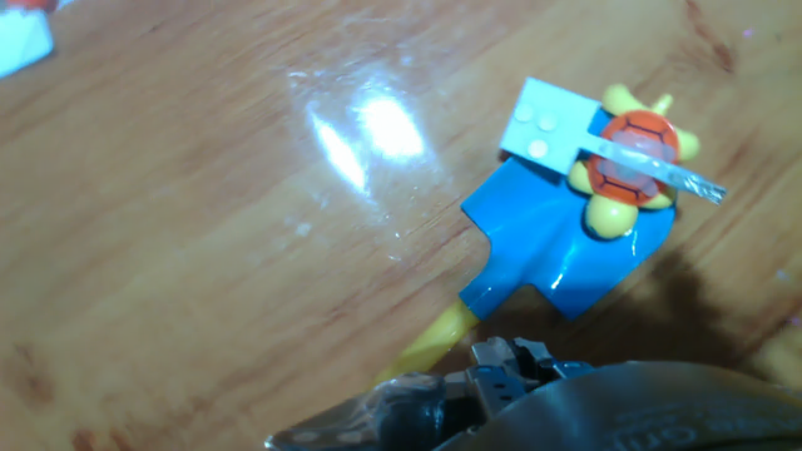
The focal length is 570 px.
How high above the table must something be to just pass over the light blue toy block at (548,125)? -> Approx. 5.0 cm.
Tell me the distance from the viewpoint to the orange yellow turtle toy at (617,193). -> Approx. 30.1 cm.
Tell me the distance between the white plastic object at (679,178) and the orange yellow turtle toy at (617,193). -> Approx. 3.1 cm.
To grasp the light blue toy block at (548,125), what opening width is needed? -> Approx. 4.0 cm.
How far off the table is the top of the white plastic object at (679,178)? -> Approx. 6.8 cm.
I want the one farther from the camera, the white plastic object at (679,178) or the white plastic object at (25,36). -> The white plastic object at (25,36).
